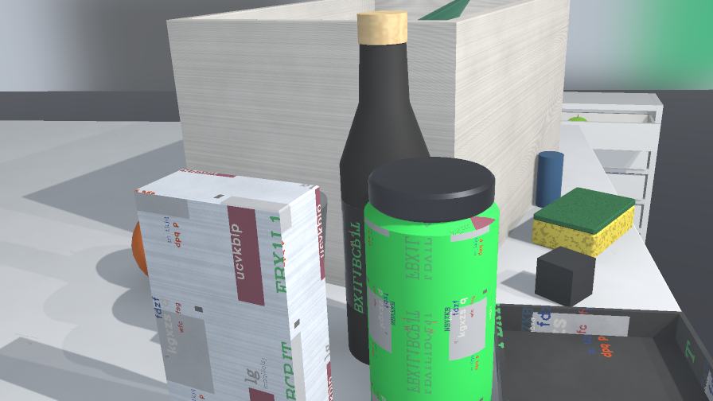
Query: Can you estimate how far the surface at 295,165 is from the sponge at pixel 583,221? Round it.
Result: 0.27 m
Query: Can you estimate how far the jar at pixel 431,279 is from the block at pixel 565,276? Round it.
Result: 0.21 m
Query: Can you estimate how far the surface at 63,123 is from the surface at 345,206? Round it.
Result: 0.95 m
Query: Can you estimate how far the surface at 548,99 is from the cylinder at pixel 549,177? Round it.
Result: 0.09 m
Query: Can you estimate how far the surface at 341,368 is from the surface at 224,87? Round it.
Result: 0.25 m
Query: Give me the range from the camera to the cylinder at pixel 549,177. Round it.
Result: 0.68 m
Query: Please compare the sponge at pixel 583,221 and the block at pixel 565,276 and say which is nearer to the camera.
Result: the block
